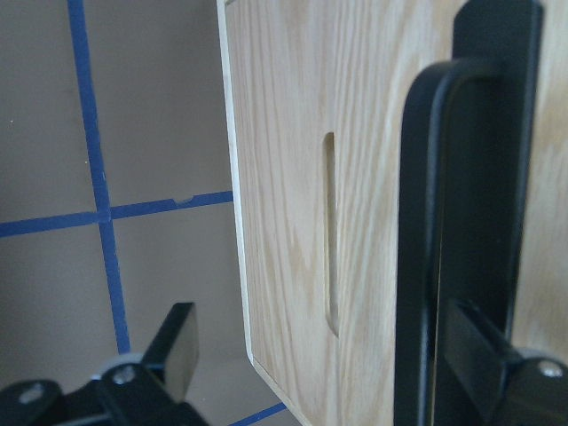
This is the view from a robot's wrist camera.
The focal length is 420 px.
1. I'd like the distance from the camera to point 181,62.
The camera is 31.2cm from point 181,62.
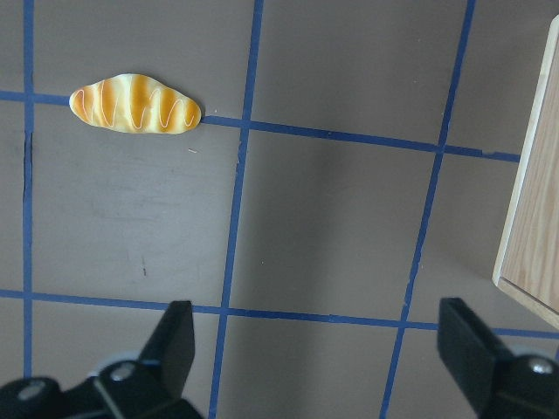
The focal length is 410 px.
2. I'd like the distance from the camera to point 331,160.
The camera is 47.6cm from point 331,160.
